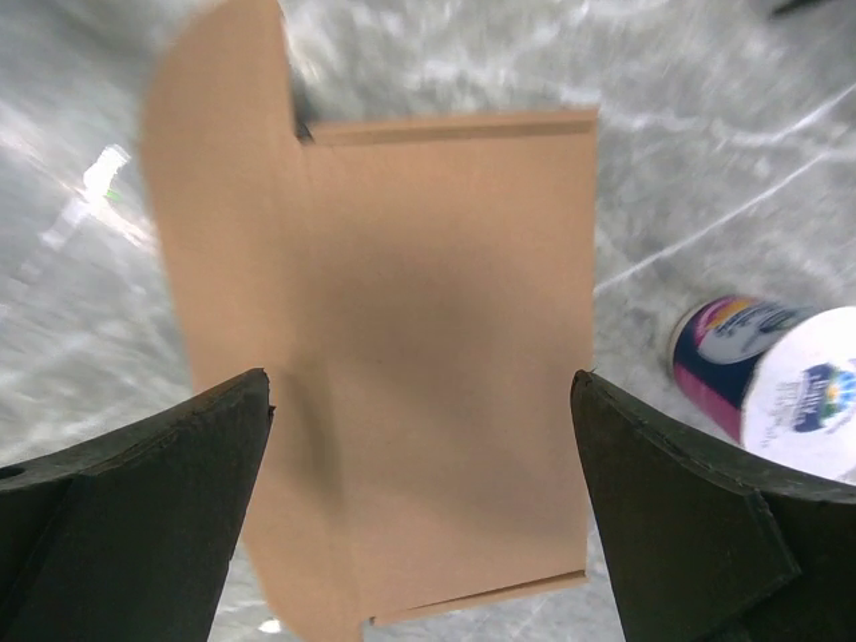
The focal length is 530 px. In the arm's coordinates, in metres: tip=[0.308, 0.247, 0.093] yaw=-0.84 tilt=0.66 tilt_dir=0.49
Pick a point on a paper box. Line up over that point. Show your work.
Paper box: at (399, 268)
Where the gripper would land: (416, 375)
Error right in the picture ≈ -0.005 m
Error up in the picture ≈ 0.032 m
Picture right, in the arm's axes = (cos(yaw), sin(yaw)) = (cos(-0.84), sin(-0.84)) = (0.667, -0.745)
Picture up, in the arm's axes = (-sin(yaw), cos(yaw)) = (0.745, 0.667)
Move = error right · picture right + error up · picture up = -0.005 · (0.667, -0.745) + 0.032 · (0.745, 0.667) = (0.021, 0.025) m
New position = tip + move = (0.308, 0.247) + (0.021, 0.025) = (0.329, 0.272) m
Distance to move = √(0.021² + 0.025²) = 0.033 m
Lined up to begin with (within 0.02 m)? 0.033 ≥ 0.02, so no
